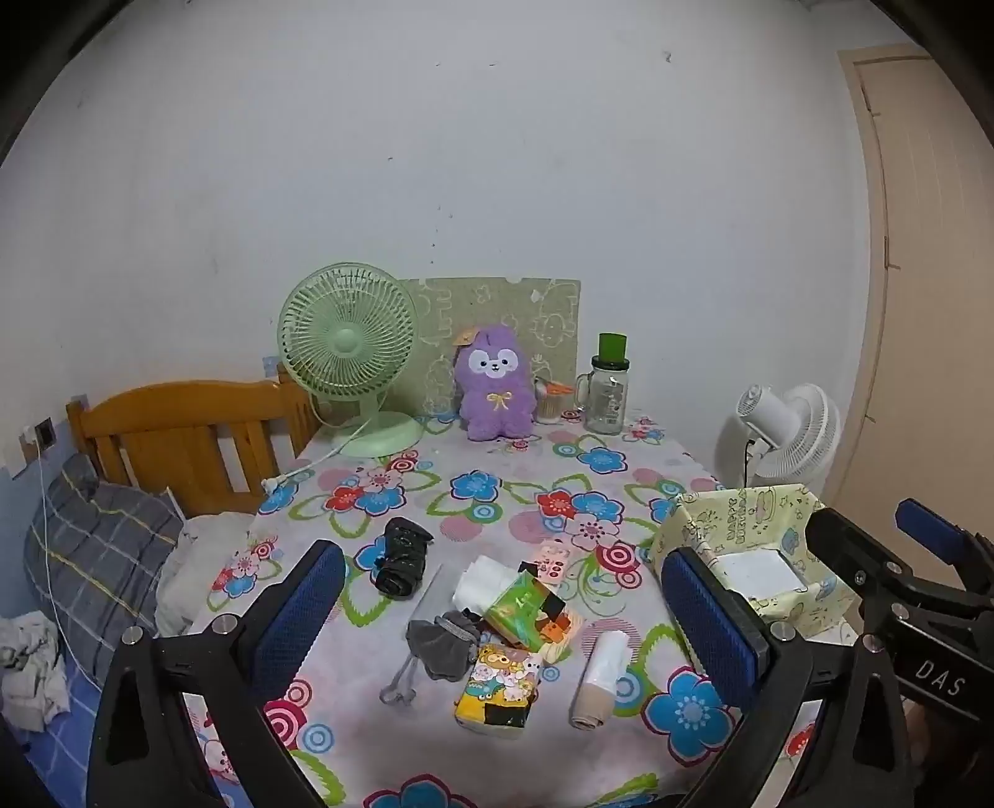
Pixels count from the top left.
Someone facing the camera is told to glance toward the green desk fan. With 12 o'clock straight ahead, should they glance nearer 9 o'clock or 3 o'clock?
3 o'clock
To tow the green desk fan further from the centre of the photo, which side of it should the rope be tied to, right or left?
left
